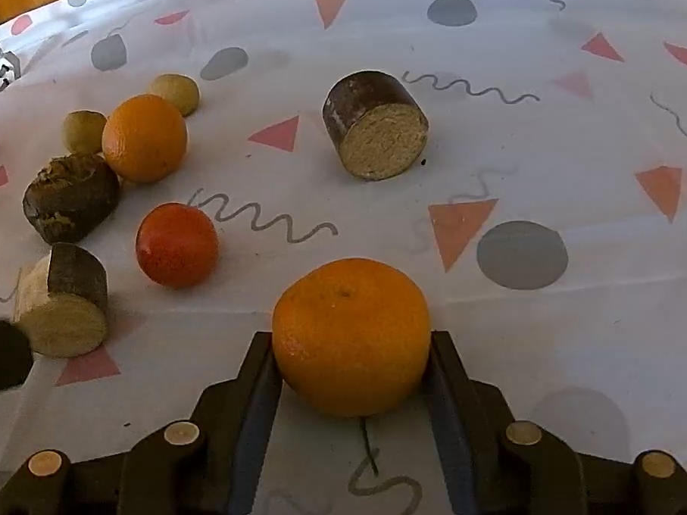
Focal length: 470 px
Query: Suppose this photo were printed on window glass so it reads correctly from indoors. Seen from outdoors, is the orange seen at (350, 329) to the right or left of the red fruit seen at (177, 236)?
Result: left
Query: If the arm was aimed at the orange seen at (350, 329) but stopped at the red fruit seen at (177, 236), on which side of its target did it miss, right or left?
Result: left
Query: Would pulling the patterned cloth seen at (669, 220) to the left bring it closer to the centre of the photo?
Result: yes
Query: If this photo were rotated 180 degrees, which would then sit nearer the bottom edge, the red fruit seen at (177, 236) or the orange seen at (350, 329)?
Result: the red fruit
